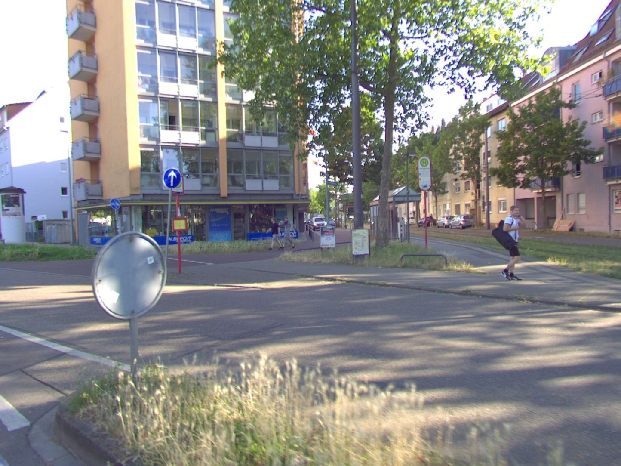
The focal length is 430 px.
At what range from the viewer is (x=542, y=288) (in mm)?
8461

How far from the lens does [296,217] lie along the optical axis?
29.9 m

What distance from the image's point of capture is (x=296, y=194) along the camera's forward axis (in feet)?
94.0

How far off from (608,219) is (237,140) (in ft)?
84.6

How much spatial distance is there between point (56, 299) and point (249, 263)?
26.1 feet

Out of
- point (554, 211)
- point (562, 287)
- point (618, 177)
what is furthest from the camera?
point (554, 211)

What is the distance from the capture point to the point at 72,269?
16.0 meters

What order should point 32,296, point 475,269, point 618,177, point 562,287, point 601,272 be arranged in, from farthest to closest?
point 618,177
point 475,269
point 601,272
point 32,296
point 562,287

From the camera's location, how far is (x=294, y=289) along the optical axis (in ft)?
32.3

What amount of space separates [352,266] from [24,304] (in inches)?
361

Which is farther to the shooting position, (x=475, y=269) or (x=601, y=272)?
(x=475, y=269)

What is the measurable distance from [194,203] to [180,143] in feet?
11.7

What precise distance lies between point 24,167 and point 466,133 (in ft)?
161

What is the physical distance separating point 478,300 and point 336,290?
292 cm

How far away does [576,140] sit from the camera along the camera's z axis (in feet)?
96.2

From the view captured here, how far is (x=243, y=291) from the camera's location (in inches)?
378

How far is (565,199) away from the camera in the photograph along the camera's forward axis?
34.2 metres

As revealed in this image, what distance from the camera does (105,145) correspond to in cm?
2814

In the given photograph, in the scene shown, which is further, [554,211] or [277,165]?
[554,211]

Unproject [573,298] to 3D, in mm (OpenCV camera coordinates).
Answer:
(4503, 1088, 7339)

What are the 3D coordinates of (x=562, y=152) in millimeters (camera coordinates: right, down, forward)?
(17634, -5450, 29822)

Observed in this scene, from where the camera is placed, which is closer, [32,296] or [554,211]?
[32,296]

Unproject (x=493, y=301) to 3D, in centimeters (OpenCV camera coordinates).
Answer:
(326, 118, 763)
